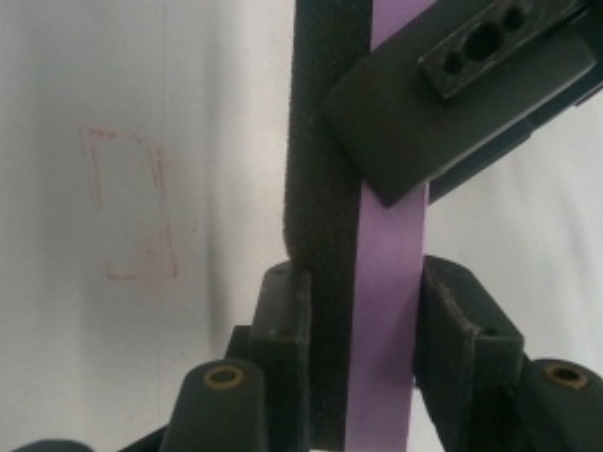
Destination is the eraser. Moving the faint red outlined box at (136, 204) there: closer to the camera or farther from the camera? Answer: closer
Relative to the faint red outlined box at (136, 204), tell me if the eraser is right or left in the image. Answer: right
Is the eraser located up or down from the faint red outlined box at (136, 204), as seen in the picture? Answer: down
